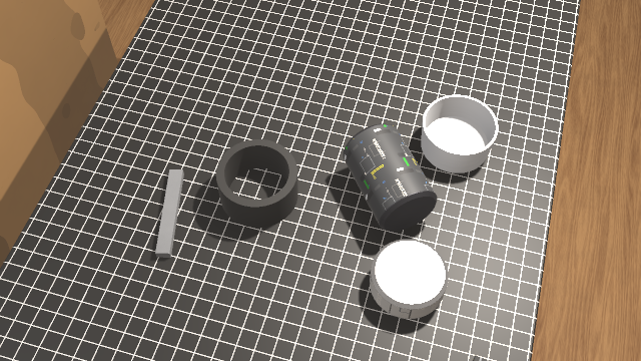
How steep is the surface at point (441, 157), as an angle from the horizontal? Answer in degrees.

86°

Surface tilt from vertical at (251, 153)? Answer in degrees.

0°

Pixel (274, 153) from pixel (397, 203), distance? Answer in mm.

167 mm

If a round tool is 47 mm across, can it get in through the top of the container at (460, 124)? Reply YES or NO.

YES

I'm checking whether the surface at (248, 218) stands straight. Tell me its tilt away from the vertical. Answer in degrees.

0°

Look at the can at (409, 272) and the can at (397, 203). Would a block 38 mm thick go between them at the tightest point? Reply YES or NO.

NO

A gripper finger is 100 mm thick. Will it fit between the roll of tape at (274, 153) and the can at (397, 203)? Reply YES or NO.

NO

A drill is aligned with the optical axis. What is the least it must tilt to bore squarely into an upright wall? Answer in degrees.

57°

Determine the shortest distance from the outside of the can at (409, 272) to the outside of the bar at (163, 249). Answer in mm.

230 mm

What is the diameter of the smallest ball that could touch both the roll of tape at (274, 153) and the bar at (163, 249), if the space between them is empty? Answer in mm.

48 mm

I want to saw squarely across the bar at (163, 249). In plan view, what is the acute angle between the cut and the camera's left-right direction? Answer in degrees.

1°

